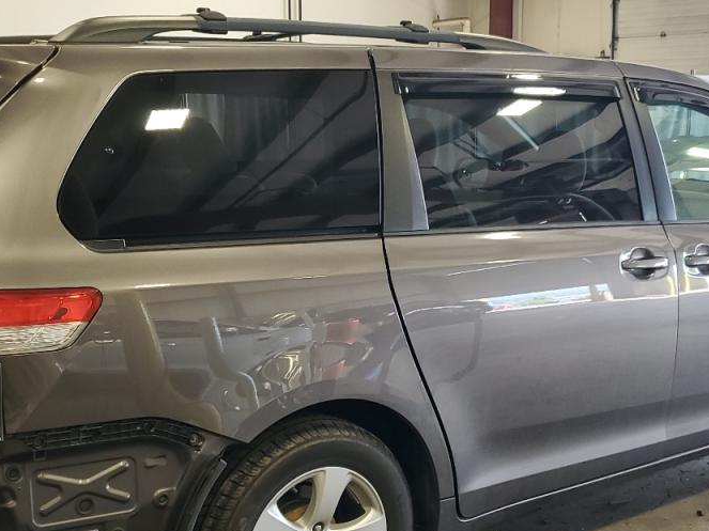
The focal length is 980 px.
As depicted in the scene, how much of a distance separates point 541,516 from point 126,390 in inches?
84.9

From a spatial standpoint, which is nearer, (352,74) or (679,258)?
(352,74)

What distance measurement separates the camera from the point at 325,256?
2631 millimetres

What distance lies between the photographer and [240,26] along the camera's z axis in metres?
2.94

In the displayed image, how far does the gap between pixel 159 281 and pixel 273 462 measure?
56 cm

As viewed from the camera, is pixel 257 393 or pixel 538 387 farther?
pixel 538 387

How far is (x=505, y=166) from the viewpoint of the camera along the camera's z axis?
3094mm

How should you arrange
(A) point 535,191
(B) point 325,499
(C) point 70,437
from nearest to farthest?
1. (C) point 70,437
2. (B) point 325,499
3. (A) point 535,191

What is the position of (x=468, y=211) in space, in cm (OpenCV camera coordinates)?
(35, -16, 297)

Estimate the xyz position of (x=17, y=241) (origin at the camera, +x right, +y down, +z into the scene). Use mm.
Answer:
(-755, -51, 2225)

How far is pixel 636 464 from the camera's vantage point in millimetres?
3417

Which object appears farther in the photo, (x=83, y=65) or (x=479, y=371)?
(x=479, y=371)

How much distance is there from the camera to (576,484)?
3248mm

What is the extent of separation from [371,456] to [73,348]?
91 cm

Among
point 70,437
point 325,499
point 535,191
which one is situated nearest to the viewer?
point 70,437

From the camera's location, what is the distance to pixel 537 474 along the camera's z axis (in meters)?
3.11

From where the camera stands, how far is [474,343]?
287cm

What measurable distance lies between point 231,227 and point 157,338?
1.21 feet

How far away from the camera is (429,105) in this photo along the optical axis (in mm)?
2953

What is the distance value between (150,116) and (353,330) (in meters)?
0.76

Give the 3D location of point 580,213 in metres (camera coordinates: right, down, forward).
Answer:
(0.74, -0.17, 3.22)

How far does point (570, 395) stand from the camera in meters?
3.13

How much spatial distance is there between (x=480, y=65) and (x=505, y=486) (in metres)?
1.32
